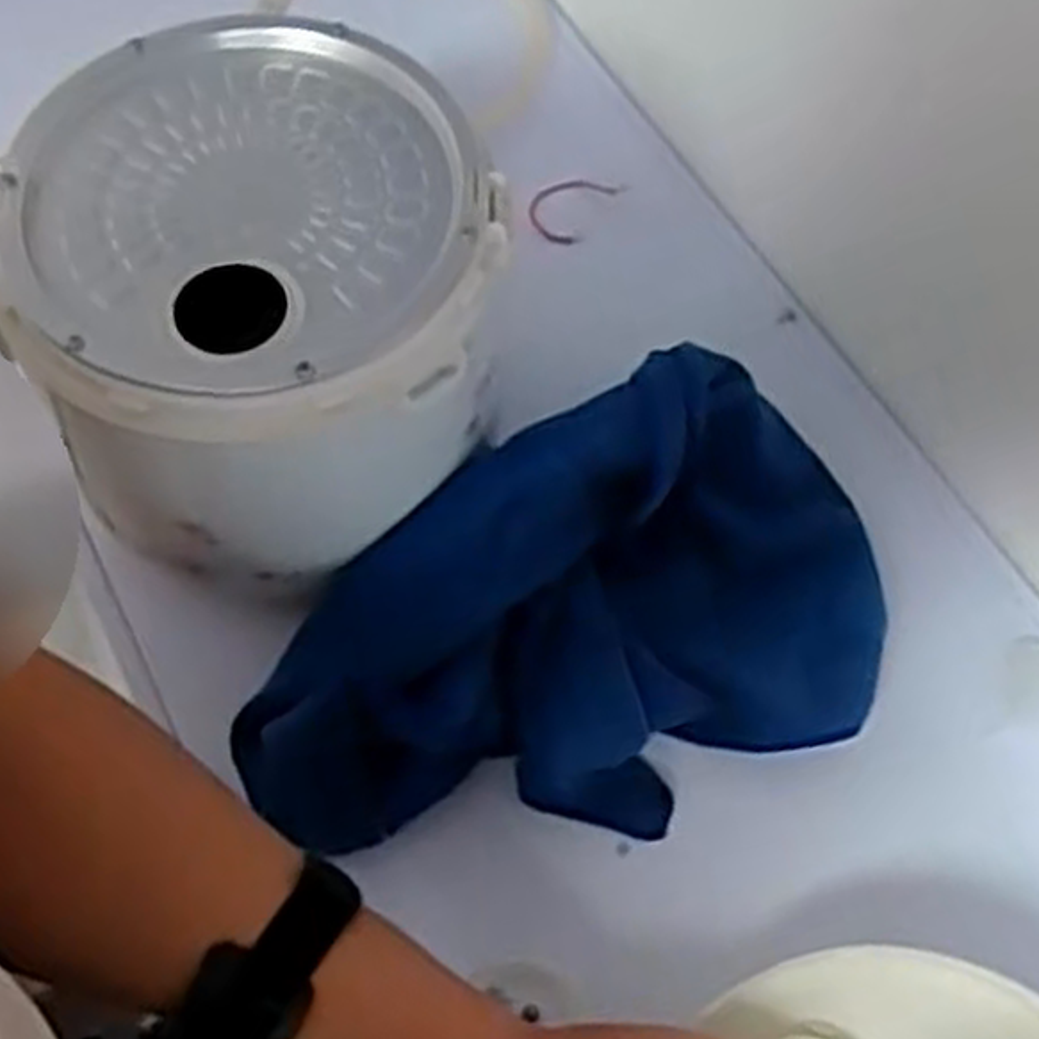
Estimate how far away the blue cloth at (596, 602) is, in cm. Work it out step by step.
Opposite edges: (265, 820), (843, 489)
Real size ≈ 29.1 cm
Size in pixels = sqrt((843 - 265)^2 + (820 - 489)^2) = 666 px
Focal length ≈ 1320 px
Depth = focal length * real size / size in pixels = 1320 * 29.1 / 666 = 57.7 cm
